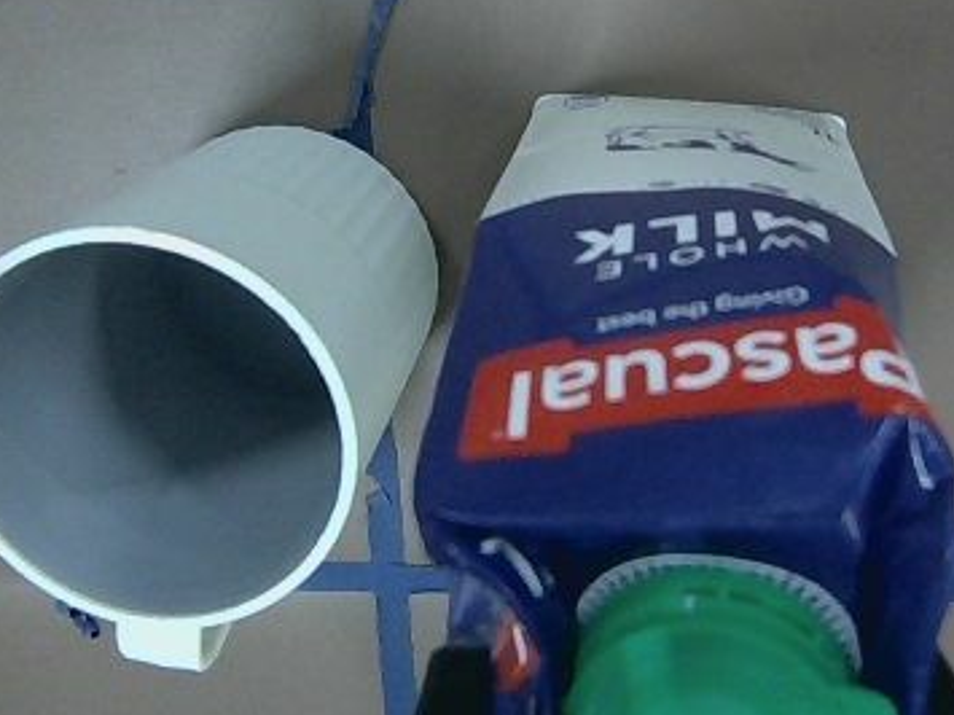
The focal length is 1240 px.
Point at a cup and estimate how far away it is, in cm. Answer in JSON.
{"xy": [167, 383], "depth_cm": 30.5}
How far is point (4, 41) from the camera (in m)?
0.307
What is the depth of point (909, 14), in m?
0.290
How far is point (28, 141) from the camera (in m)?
0.316
